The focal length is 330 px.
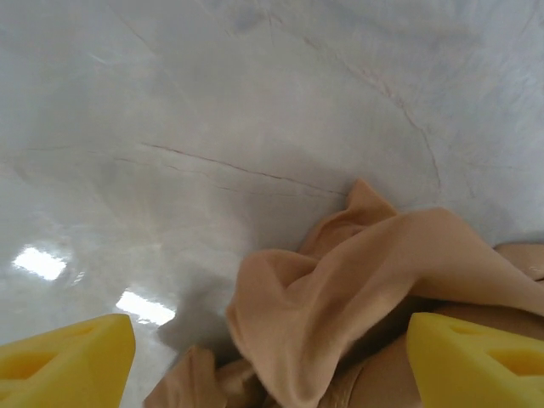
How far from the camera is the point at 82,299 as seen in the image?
0.126 m

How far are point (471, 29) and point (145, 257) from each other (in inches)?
5.73

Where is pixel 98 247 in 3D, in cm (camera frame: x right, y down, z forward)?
(-6.2, 1.6, 12.1)

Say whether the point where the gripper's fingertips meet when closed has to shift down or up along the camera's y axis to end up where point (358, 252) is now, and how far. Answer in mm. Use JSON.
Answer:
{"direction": "up", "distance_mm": 20}

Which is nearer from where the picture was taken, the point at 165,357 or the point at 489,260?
the point at 489,260

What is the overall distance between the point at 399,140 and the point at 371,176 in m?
0.017

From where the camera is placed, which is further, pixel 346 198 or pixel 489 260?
pixel 346 198

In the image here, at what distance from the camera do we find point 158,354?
14.0 cm

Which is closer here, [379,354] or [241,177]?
[379,354]

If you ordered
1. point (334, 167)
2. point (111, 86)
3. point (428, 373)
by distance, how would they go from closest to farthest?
point (428, 373)
point (111, 86)
point (334, 167)

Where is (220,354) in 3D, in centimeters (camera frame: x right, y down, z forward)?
(-2.0, 6.5, 14.6)

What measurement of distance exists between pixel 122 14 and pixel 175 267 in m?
0.087

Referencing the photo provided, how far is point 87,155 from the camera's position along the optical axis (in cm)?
11.0

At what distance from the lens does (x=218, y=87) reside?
11.1cm

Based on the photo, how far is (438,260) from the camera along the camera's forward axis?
0.299 feet

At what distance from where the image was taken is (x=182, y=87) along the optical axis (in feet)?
0.356

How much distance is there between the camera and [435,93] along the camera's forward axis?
0.124m

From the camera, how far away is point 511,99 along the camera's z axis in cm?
13.1

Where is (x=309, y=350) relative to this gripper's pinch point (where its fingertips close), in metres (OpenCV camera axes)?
(0.012, 0.007, 0.004)

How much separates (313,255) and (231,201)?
37 millimetres

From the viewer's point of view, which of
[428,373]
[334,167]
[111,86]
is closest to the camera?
[428,373]

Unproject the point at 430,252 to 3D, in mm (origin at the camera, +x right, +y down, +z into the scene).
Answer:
(46, 13, 94)

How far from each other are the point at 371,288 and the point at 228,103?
0.074 metres

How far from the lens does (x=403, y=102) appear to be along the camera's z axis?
4.86 inches

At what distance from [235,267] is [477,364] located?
8.8 cm

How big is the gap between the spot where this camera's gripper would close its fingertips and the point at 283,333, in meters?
0.007

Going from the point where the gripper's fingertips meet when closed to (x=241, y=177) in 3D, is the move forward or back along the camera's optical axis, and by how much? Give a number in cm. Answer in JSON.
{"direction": "forward", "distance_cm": 2.9}
